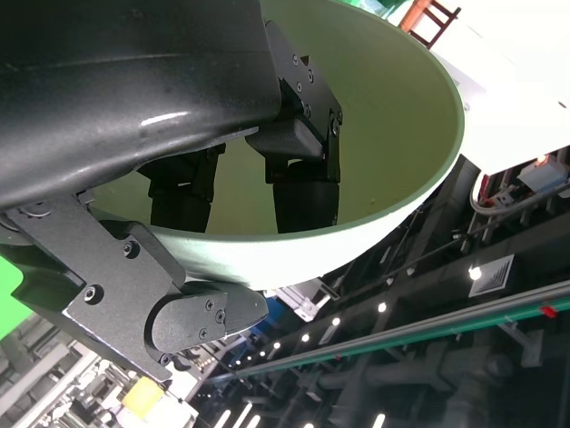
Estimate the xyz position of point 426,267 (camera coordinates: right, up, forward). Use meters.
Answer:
(1.731, -0.658, 4.343)

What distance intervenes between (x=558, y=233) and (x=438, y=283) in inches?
48.78

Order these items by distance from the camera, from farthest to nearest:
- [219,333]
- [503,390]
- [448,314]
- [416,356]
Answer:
[416,356]
[448,314]
[503,390]
[219,333]

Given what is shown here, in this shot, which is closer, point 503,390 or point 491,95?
point 491,95

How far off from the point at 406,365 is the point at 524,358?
1.10 meters

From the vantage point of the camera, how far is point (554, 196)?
10.636 ft

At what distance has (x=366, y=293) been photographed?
4972 mm

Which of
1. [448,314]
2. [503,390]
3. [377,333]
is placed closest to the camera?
[503,390]

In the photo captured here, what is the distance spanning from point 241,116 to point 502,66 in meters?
1.93

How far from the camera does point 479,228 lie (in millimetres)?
3796

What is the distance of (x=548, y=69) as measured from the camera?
1.50 meters

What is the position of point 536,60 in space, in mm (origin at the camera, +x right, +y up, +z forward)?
(1084, 661, 1502)

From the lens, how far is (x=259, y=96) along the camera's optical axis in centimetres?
9.3

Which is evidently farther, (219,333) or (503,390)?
(503,390)

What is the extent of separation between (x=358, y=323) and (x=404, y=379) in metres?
1.44

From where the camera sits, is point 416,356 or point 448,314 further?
point 416,356

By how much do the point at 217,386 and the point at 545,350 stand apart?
4709mm

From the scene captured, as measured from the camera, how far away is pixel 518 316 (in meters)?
2.32

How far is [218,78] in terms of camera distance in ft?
0.27

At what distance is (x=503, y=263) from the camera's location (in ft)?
9.59

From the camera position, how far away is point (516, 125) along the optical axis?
1813mm

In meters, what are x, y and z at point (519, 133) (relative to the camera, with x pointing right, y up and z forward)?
(1.235, 0.425, 1.840)

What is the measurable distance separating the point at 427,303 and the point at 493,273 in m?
1.15
